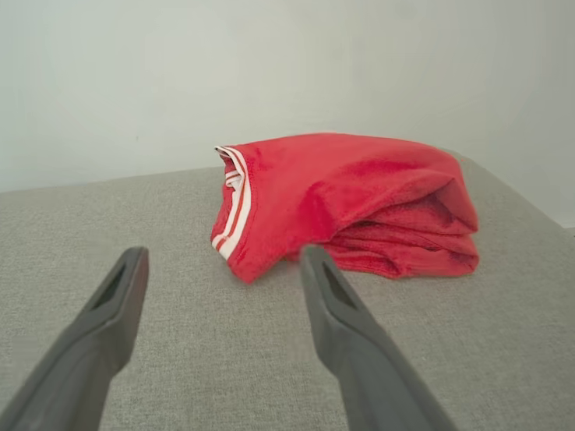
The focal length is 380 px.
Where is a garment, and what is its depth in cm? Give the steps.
Position in the image: (363, 195)
Opposite edges: (220, 210), (470, 202)
Span in pixels = sqrt((470 - 220)^2 + (210 - 202)^2) = 250 px
Physical span: about 19.1 cm
Distance = focal length * physical span / span in pixels = 380 * 19.1 / 250 = 29.0 cm
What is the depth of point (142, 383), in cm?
22.3
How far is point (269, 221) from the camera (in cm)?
27.3
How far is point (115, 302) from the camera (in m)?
0.086
